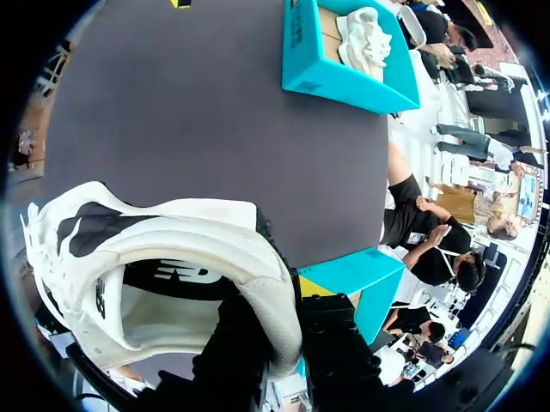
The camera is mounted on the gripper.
Straight-line distance, pixel x=380, y=161 to pixel x=342, y=263?
A) 12 inches B) 32 inches C) 52 inches D) 19 inches

A

Straight-line distance, pixel x=362, y=288 to pixel x=222, y=134?
A) 16 inches B) 9 inches

A

Straight-line distance, pixel x=247, y=88 to pixel x=424, y=110?
A) 61 inches B) 108 inches C) 189 inches

B

